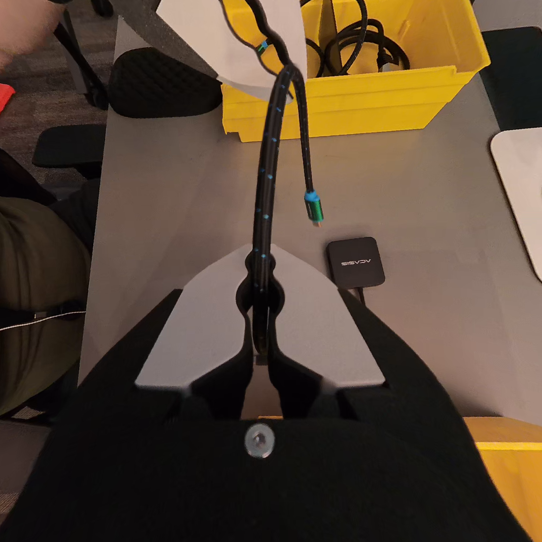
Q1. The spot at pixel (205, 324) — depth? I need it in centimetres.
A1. About 8 cm

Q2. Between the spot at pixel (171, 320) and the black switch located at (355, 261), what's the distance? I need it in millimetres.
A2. About 270 mm

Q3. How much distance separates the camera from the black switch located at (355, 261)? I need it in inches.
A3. About 12 in

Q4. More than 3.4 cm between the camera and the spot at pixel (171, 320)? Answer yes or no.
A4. Yes

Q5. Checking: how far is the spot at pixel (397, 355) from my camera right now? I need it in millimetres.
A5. About 73 mm

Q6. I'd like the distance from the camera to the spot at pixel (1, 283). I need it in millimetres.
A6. About 319 mm

